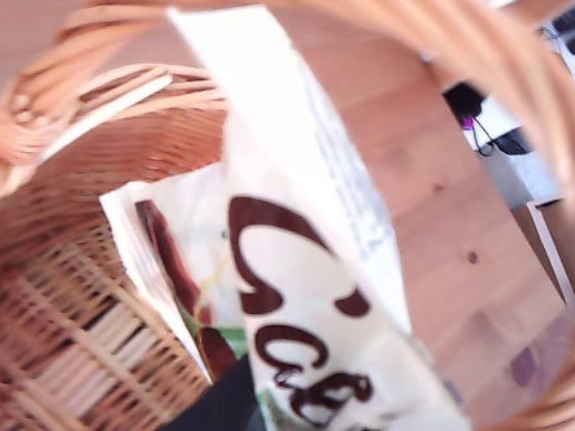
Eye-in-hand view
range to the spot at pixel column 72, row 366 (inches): 11.2
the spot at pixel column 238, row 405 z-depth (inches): 3.7
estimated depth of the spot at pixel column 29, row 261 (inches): 11.5
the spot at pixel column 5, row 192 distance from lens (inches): 7.7
